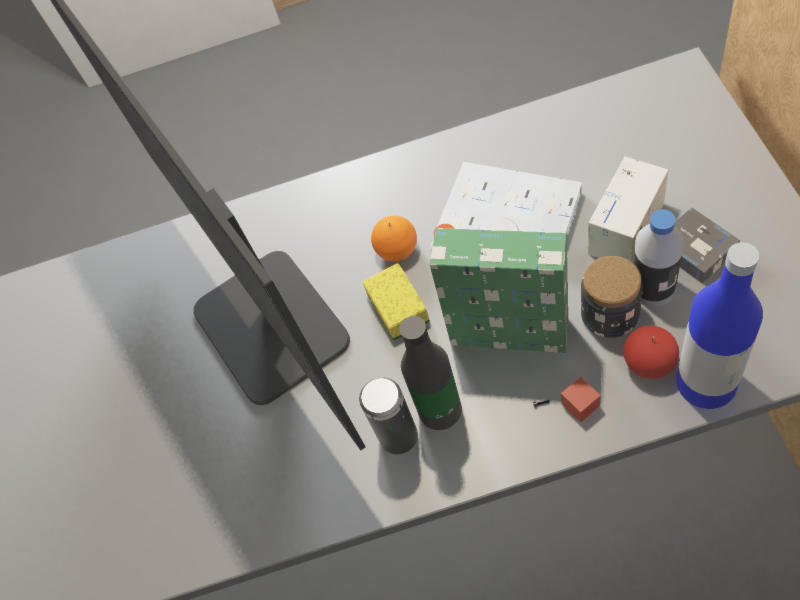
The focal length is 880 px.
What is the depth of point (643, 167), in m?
1.234
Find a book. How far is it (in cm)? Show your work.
Position in the image: (511, 199)
Edges: (451, 193), (574, 215)
Apparent size = √((574 − 451)² + (215 − 193)²) = 125 px
Actual size ≈ 18.8 cm
Distance from the camera = focal length × actual size ÷ apparent size = 880 × 18.8 ÷ 125 = 132.4 cm
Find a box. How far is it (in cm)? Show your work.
Position in the image: (502, 288)
Edges: (435, 287), (567, 292)
Apparent size = √((567 − 435)² + (292 − 287)²) = 132 px
Actual size ≈ 16.2 cm
Distance from the camera = focal length × actual size ÷ apparent size = 880 × 16.2 ÷ 132 = 108.0 cm
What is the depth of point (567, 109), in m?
1.415
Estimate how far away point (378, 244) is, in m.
1.282
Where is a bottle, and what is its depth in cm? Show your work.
Position in the image: (429, 377)
Edges: (405, 380), (450, 365)
Apparent size = √((450 − 405)² + (380 − 365)²) = 47 px
Actual size ≈ 5.7 cm
Distance from the camera = focal length × actual size ÷ apparent size = 880 × 5.7 ÷ 47 = 106.7 cm
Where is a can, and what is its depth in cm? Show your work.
Position in the image: (388, 415)
Edges: (371, 424), (407, 406)
Apparent size = √((407 − 371)² + (424 − 406)²) = 40 px
Actual size ≈ 5.0 cm
Distance from the camera = focal length × actual size ÷ apparent size = 880 × 5.0 ÷ 40 = 110.0 cm
